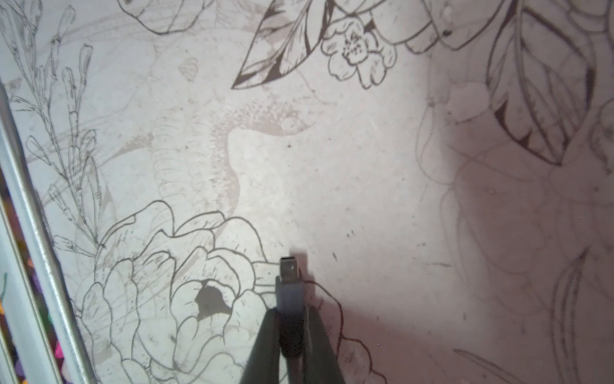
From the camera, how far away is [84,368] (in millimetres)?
122

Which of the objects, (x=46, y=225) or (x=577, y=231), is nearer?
(x=577, y=231)

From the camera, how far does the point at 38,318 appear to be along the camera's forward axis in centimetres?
12.3

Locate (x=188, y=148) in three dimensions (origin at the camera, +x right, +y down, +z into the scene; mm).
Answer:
(-47, -16, 99)

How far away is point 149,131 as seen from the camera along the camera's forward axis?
0.330 ft

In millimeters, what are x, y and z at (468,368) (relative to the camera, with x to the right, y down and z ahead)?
(53, 54, 93)

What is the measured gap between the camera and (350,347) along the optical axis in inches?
3.89

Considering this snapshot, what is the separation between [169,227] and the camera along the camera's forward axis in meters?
0.104

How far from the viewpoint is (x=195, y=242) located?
0.103 meters

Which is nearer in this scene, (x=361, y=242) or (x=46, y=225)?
(x=361, y=242)

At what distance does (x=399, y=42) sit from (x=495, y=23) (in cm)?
2.7

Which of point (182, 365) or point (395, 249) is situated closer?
point (395, 249)

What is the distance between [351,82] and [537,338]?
0.096 meters

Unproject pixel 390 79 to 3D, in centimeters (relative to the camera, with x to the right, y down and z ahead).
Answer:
(2.7, -3.5, 8.5)

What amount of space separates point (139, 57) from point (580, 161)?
0.154m

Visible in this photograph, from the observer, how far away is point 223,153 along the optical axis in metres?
0.097

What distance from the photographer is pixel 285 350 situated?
0.316 feet

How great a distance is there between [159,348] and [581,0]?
18.5 cm

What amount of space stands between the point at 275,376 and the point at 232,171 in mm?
62

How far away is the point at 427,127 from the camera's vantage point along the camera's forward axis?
0.279ft

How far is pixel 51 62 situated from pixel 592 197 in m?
0.204
